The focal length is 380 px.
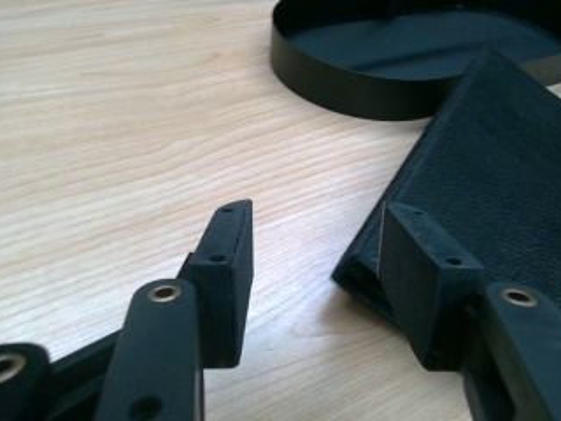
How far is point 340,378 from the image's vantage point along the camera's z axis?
139 millimetres

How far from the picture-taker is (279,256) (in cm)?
17.2

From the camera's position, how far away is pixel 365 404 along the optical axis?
134mm

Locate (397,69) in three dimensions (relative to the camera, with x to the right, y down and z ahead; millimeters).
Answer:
(92, -112, 300)

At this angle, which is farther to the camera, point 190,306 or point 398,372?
point 398,372

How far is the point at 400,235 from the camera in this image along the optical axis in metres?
0.09

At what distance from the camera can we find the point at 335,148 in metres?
0.23

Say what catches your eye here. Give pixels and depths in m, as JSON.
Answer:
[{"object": "black oval tray", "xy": [347, 92], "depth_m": 0.239}, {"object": "flat black wallet", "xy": [512, 176], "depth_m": 0.184}]

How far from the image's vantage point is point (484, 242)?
0.15 meters

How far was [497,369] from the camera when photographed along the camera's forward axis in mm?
62

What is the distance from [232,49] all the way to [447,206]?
21.4cm

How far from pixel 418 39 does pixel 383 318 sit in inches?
11.13

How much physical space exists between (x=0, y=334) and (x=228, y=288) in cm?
11.7

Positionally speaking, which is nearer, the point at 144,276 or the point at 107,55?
the point at 144,276

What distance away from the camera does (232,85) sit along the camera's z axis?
26.5 cm

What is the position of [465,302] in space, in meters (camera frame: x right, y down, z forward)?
(0.035, 0.018, 0.072)

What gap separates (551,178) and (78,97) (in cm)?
27.6

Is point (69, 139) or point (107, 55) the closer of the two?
point (69, 139)
